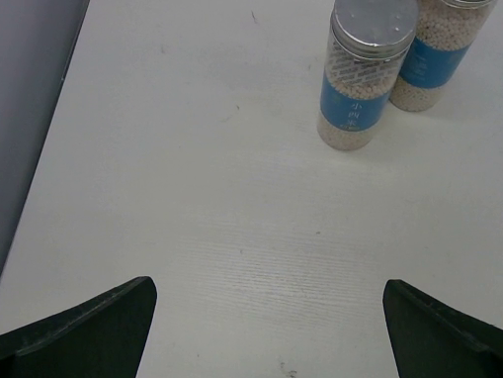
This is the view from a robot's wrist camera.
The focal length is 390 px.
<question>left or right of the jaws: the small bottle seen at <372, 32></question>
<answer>Right.</answer>
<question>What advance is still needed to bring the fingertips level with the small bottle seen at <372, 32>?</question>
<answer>6.9 inches.</answer>
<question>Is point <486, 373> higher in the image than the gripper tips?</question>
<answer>No.</answer>
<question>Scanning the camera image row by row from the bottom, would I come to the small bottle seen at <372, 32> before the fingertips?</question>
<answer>No.</answer>
